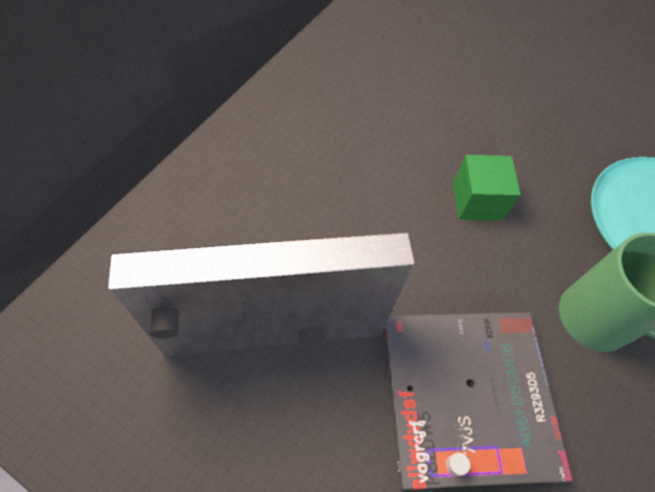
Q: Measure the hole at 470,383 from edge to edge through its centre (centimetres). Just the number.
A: 0.8
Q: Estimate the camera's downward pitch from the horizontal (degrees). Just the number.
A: 61
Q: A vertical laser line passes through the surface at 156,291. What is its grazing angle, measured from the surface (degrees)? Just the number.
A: 0
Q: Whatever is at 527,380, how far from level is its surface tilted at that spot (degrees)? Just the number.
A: 0
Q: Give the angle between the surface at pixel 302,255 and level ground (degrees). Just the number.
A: 0
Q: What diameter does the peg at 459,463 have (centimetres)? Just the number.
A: 1.5
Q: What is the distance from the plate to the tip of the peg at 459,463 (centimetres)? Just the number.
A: 1.2
